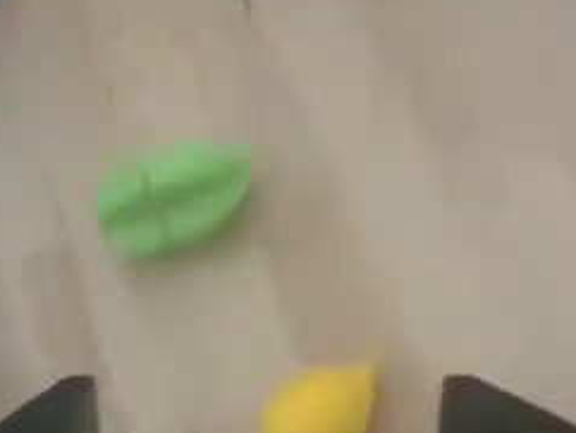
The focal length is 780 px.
the lemon located at column 314, row 417 distance from viewpoint = 31.3 cm
farther from lens, pixel column 548, row 357 or pixel column 20, row 44 = Pixel column 20, row 44
est. distance the lemon located at column 314, row 417 to pixel column 89, row 345 = 13.6 cm
pixel column 168, row 204 depth value = 35.9 cm
pixel column 512, row 151 distance to camera = 36.3 cm
3D dist pixel column 115, row 144 to pixel column 168, row 204 = 7.8 cm
